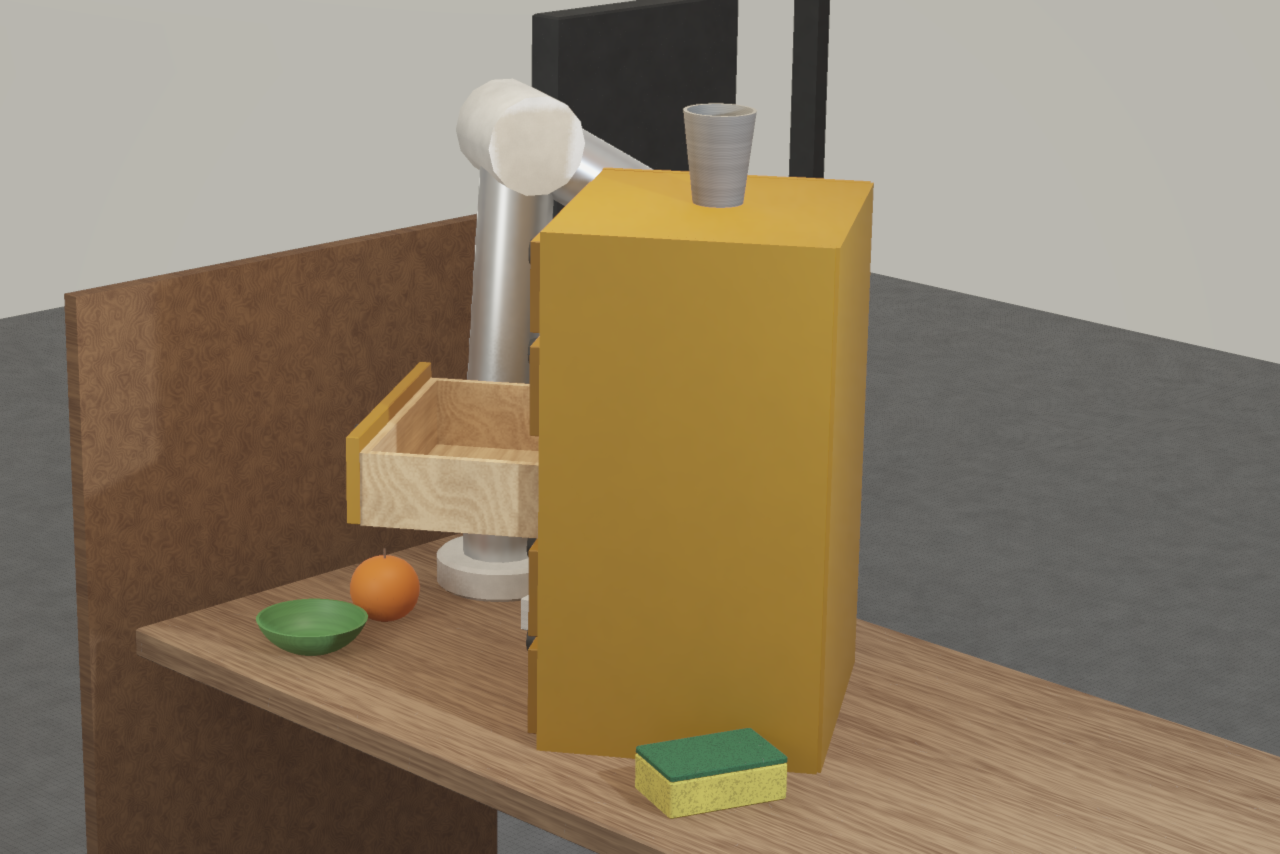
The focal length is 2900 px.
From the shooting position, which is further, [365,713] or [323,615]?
[323,615]

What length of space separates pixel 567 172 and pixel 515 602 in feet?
1.488

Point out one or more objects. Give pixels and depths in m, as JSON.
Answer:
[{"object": "bowl", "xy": [312, 625], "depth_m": 2.923}]

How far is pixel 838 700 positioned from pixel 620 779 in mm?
256

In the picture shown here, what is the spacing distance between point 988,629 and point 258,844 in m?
2.537

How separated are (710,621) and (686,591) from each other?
0.113 ft

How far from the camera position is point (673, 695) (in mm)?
2608

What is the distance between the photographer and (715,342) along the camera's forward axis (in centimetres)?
251.0

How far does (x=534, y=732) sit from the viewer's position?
8.719 ft

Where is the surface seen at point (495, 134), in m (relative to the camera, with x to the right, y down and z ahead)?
(-0.144, -0.291, 2.888)

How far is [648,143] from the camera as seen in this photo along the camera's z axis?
16.923ft

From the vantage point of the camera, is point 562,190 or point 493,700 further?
point 562,190

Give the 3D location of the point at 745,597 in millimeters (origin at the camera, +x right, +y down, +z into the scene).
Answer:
(93, 151, 2570)

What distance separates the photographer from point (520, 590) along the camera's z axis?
3.022 meters

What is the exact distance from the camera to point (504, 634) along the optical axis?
2933 mm

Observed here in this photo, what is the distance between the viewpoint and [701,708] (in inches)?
102.63

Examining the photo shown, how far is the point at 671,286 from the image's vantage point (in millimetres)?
2503
